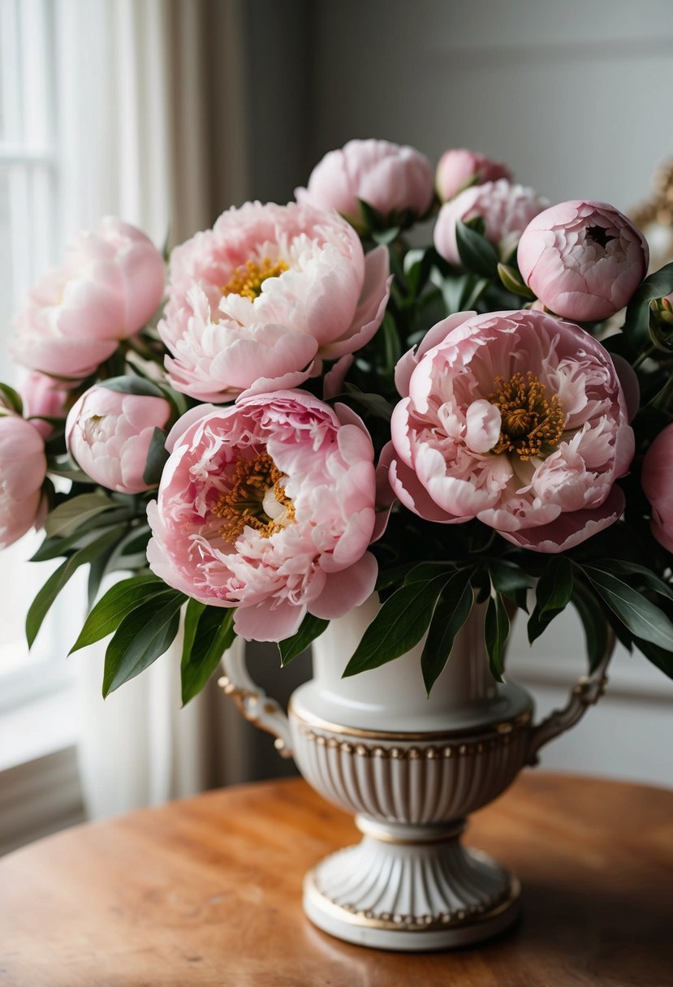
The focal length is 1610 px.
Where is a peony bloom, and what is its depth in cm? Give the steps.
Location: (268, 511)
Endpoints: (265, 395), (269, 640)
Apparent size = sqrt((269 - 265)**2 + (640 - 395)**2) = 245 px
True size ~ 12.9 cm
Distance = focal length * true size / apparent size = 1610 * 12.9 / 245 = 84.8 cm
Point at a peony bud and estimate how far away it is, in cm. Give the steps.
Location: (89, 301)
Endpoints: (30, 366), (146, 238)
Apparent size = sqrt((146 - 30)**2 + (366 - 238)**2) = 173 px
True size ~ 10.3 cm
Distance = focal length * true size / apparent size = 1610 * 10.3 / 173 = 95.9 cm
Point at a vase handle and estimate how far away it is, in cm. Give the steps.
Location: (572, 706)
Endpoints: (525, 762), (614, 635)
Apparent size = sqrt((614 - 525)**2 + (762 - 635)**2) = 155 px
True size ~ 10.1 cm
Distance = focal length * true size / apparent size = 1610 * 10.1 / 155 = 104.9 cm
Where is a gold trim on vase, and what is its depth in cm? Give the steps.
Location: (407, 736)
Endpoints: (302, 732), (525, 726)
Apparent size = sqrt((525 - 302)**2 + (732 - 726)**2) = 223 px
True size ~ 13.8 cm
Distance = focal length * true size / apparent size = 1610 * 13.8 / 223 = 99.6 cm
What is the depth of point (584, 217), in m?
0.86
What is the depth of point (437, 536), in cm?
94.3
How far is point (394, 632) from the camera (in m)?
0.87
